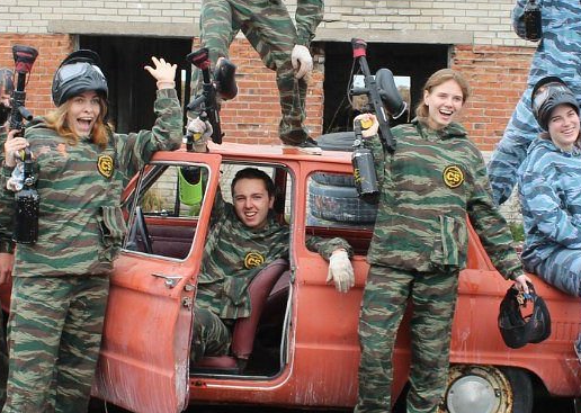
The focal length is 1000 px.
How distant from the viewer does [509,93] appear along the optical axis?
12702 millimetres

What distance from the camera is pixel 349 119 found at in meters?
16.5

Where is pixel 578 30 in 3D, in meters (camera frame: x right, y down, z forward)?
(1.75, -1.07, 5.95)

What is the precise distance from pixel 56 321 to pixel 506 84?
9431 millimetres

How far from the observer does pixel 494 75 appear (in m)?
12.7

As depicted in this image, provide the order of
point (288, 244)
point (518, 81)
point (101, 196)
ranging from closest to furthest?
point (101, 196), point (288, 244), point (518, 81)

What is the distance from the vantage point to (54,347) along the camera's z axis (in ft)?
14.2

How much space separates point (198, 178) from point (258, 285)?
67cm

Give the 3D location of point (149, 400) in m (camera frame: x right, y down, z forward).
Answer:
(-0.63, 0.86, 4.61)

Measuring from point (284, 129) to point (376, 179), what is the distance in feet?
3.88

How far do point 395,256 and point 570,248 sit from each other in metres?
1.01

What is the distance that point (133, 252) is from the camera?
491 centimetres

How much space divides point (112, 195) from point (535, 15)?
2.83 m

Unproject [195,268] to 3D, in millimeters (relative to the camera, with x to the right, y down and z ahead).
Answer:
(-431, 279, 4656)

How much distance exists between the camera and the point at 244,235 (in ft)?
17.1

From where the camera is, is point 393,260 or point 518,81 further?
point 518,81

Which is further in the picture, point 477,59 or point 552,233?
point 477,59

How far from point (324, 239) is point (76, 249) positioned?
135 cm

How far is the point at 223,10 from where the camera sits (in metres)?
5.74

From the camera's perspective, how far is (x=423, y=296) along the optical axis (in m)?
4.76

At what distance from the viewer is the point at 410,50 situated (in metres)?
14.9

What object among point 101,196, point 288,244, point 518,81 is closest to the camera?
point 101,196
